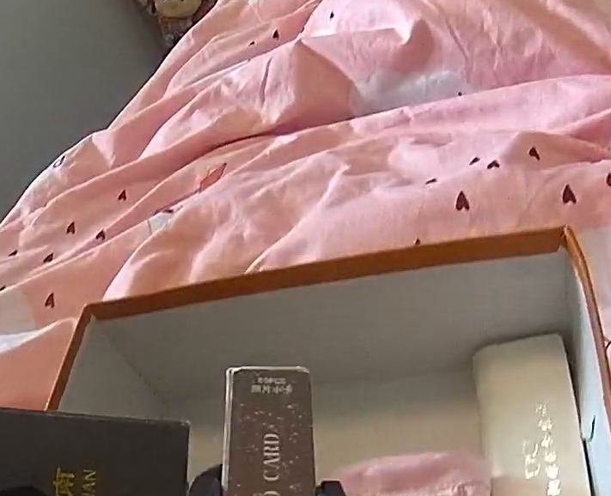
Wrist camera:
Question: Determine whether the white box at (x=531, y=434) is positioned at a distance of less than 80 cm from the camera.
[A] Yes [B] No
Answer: A

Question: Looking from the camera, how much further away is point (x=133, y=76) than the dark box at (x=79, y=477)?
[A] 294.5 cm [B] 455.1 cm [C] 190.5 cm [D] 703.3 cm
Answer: C

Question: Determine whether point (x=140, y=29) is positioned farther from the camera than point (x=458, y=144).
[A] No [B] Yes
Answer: B

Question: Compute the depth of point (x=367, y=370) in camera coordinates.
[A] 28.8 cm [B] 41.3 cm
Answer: B

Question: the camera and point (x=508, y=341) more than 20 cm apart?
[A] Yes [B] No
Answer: A

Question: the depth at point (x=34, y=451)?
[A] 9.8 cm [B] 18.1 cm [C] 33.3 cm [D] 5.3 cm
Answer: B

